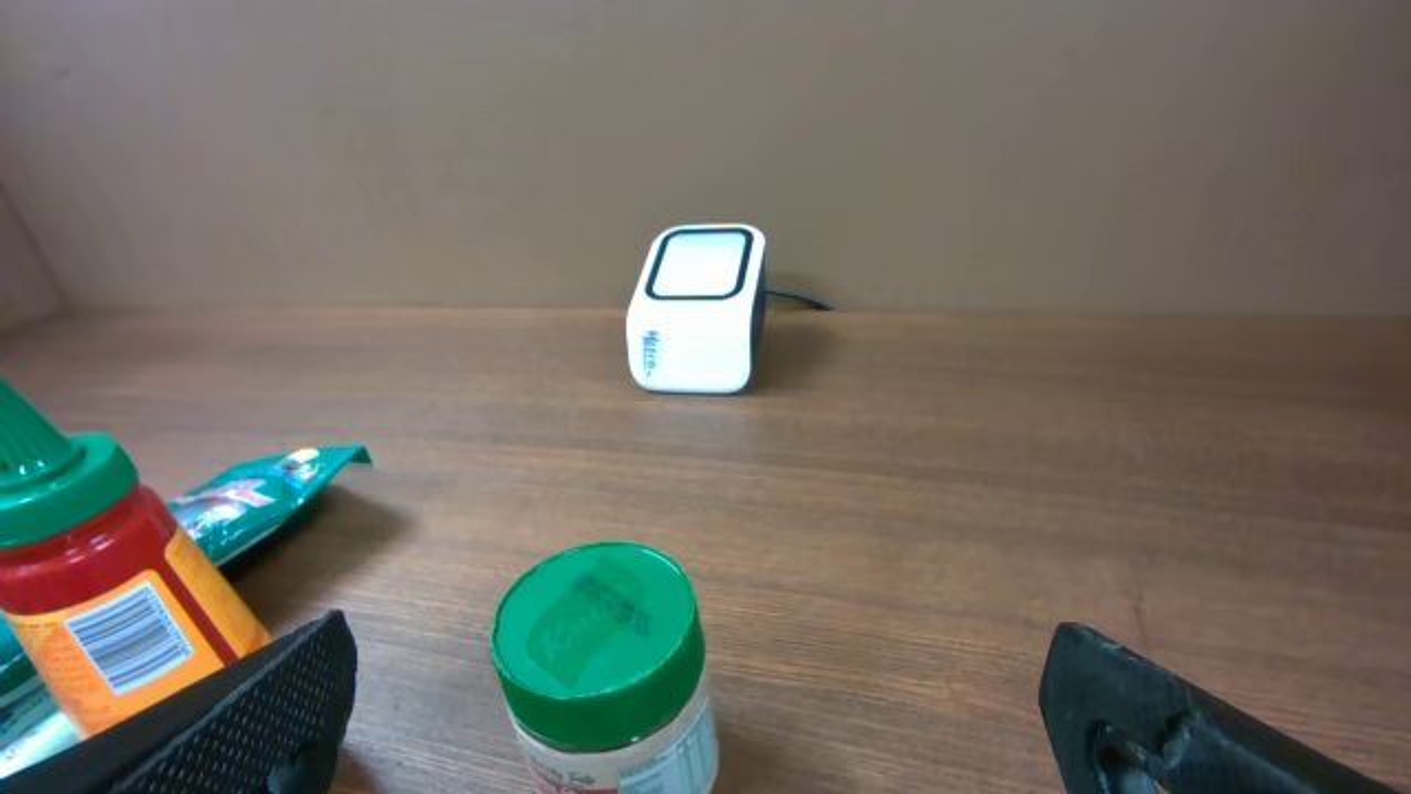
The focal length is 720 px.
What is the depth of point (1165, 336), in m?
0.53
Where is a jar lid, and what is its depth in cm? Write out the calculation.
Pixel: (596, 636)
Endpoints: (499, 671), (698, 622)
Apparent size = √((698 − 499)² + (671 − 622)²) = 205 px
Physical size ≈ 6.0 cm
Depth = focal length × physical size ÷ apparent size = 720 × 6.0 ÷ 205 = 21.1 cm
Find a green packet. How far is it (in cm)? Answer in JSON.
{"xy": [232, 510], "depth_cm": 36.9}
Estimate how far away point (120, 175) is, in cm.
77.3
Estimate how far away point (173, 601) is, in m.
0.26
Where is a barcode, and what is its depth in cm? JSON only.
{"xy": [128, 638], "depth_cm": 25.0}
